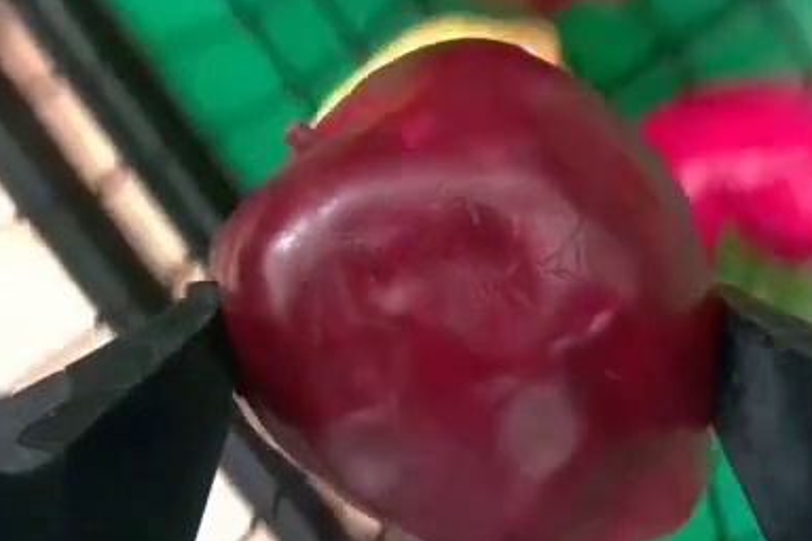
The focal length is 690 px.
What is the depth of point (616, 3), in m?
0.19
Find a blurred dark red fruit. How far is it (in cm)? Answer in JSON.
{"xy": [464, 305], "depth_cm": 8.0}
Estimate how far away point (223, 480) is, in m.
0.27
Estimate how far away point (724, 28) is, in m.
0.18
